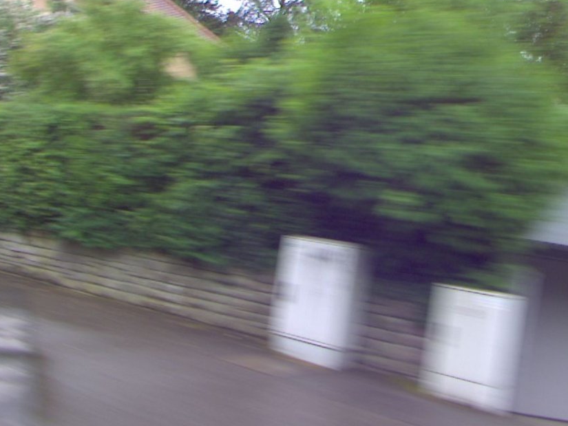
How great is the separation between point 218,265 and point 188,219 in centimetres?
83

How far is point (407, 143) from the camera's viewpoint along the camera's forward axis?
6313 millimetres

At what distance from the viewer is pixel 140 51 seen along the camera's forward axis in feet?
38.4

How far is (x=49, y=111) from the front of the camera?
11191 millimetres

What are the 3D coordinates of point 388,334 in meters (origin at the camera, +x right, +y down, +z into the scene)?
(1.12, 1.25, 7.15)

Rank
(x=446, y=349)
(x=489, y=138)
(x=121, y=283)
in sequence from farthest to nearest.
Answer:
(x=121, y=283), (x=446, y=349), (x=489, y=138)

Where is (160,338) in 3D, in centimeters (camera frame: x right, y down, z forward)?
(-135, 133, 762)

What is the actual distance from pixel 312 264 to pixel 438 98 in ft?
7.39

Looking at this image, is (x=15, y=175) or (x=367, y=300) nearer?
(x=367, y=300)

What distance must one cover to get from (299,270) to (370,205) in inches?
47.9

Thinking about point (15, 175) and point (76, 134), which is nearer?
point (76, 134)

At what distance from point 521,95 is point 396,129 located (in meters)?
1.18

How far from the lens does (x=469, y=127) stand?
6.00 meters

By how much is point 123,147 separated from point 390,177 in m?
4.95

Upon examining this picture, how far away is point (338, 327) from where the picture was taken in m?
7.10

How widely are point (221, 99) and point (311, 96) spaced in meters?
1.56

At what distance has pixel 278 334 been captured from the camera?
757 centimetres

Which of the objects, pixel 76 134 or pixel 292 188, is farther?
pixel 76 134

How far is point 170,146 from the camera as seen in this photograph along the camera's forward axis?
9181 millimetres

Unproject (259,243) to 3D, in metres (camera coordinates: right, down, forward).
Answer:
(-0.28, 0.36, 8.41)

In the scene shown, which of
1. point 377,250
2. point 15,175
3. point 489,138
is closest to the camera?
point 489,138

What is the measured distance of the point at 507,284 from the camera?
632 centimetres

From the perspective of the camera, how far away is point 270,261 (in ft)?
27.3
